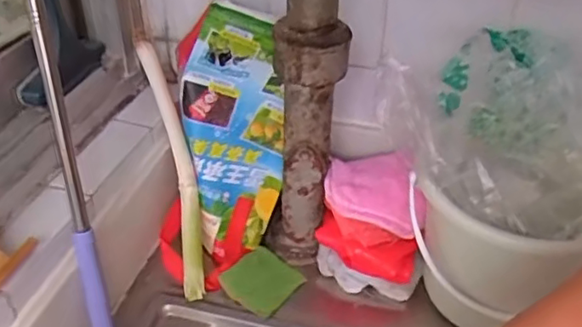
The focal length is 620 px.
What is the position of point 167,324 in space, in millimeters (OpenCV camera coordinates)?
(-150, 195, 752)

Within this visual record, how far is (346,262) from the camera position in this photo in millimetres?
778

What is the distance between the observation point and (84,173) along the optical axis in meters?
0.728

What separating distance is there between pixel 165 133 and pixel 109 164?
10.1cm

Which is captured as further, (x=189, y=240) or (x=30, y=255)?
(x=189, y=240)

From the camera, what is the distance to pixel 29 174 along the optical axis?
68.3 centimetres

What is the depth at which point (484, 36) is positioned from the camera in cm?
72.7

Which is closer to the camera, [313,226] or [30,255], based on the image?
[30,255]

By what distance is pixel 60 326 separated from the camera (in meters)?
0.981

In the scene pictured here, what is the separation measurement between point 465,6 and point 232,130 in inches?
12.64

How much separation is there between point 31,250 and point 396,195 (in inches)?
16.34

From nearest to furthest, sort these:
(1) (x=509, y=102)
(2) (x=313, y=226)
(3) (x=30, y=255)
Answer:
(3) (x=30, y=255) < (1) (x=509, y=102) < (2) (x=313, y=226)

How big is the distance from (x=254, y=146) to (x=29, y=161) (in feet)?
0.906

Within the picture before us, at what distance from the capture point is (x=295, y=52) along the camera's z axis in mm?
660

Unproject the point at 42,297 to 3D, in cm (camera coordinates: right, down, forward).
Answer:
(-25.1, 13.6, 62.7)

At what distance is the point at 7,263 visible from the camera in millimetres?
583

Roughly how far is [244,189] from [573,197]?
395mm

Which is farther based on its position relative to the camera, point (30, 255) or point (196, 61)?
point (196, 61)

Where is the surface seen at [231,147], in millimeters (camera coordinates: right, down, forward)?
(-77, -20, 806)

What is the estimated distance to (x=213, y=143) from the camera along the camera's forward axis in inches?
31.28

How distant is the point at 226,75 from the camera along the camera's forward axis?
77.5 cm

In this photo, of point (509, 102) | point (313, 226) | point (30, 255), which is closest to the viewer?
point (30, 255)

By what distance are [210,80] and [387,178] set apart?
0.253 m
